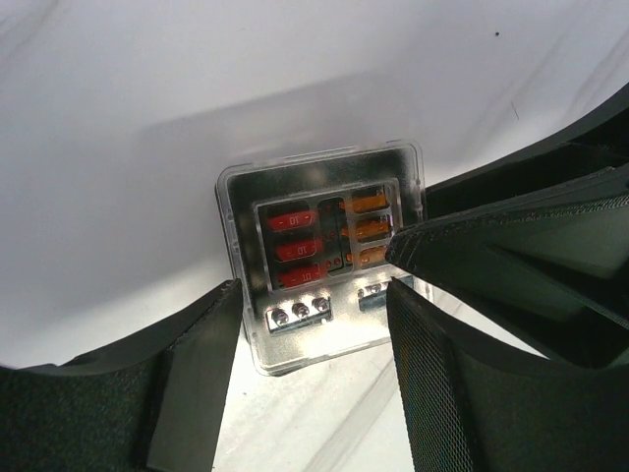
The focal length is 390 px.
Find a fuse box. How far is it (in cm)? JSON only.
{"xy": [311, 221], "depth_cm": 16.4}
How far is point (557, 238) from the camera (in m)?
0.120
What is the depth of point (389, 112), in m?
0.210
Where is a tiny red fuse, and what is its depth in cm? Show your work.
Location: (291, 251)
Edges: (278, 254), (323, 244)
Size in pixels = √((323 - 278)² + (254 - 244)²) = 46 px
Real size ≈ 2.0 cm
Depth = focal length · real size / size in pixels = 390 · 2.0 / 46 = 17.0 cm
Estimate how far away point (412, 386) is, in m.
0.111
